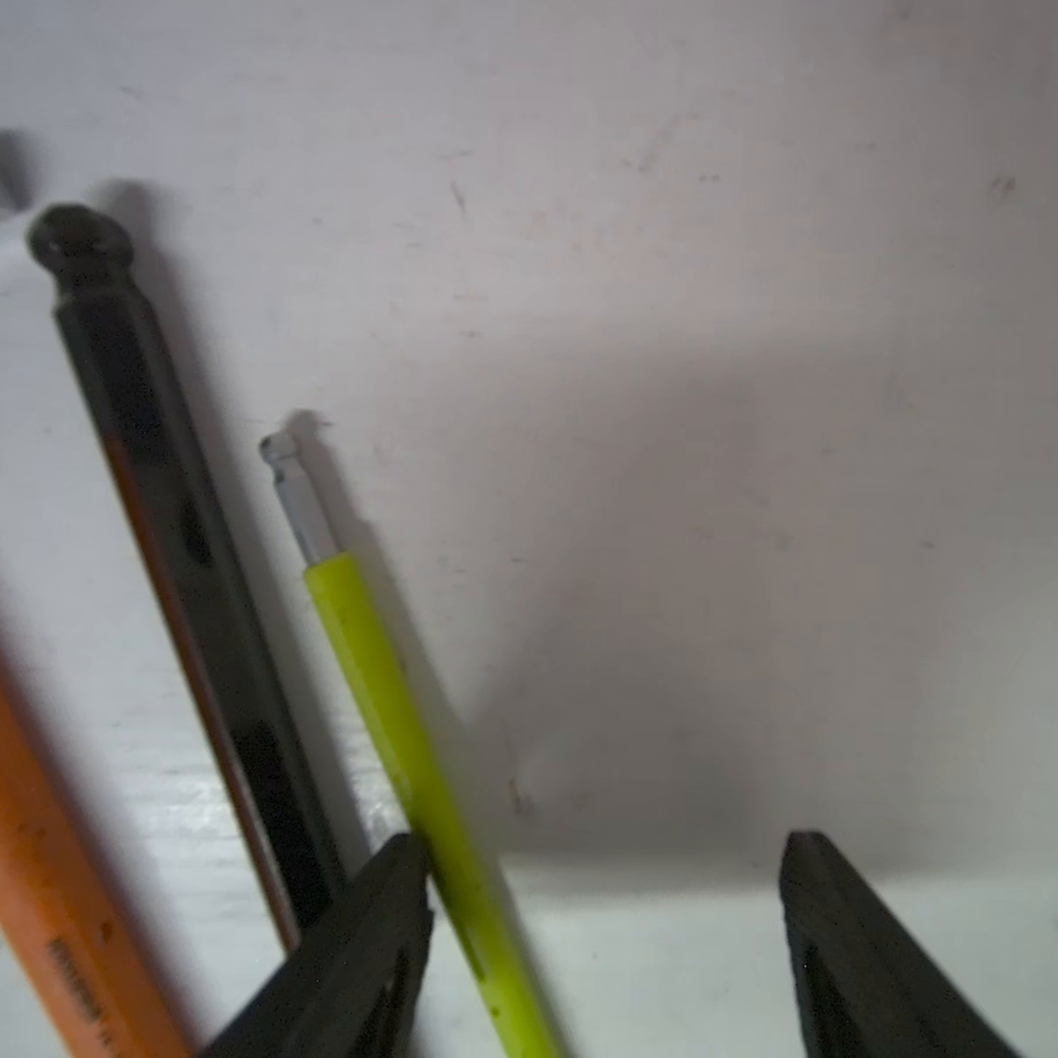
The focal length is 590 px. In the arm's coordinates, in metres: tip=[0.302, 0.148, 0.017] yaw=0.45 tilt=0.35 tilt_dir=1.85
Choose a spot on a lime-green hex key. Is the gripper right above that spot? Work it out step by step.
Lime-green hex key: at (346, 607)
Where the gripper would land: (601, 828)
Error right in the picture ~ -0.040 m
Error up in the picture ~ 0.038 m
Picture right, in the arm's axes = (cos(yaw), sin(yaw)) = (cos(0.45), sin(0.45)) = (0.900, 0.435)
Picture up, in the arm's axes = (-sin(yaw), cos(yaw)) = (-0.435, 0.900)
Move = error right * picture right + error up * picture up = -0.040 * (0.900, 0.435) + 0.038 * (-0.435, 0.900) = (-0.053, 0.017) m
Target = tip + move = (0.302, 0.148) + (-0.053, 0.017) = (0.249, 0.165) m
Length of the move = sqrt((-0.053)**2 + 0.017**2) = 0.056 m
Lined up (within 0.02 m)? 0.056 >= 0.02, so no
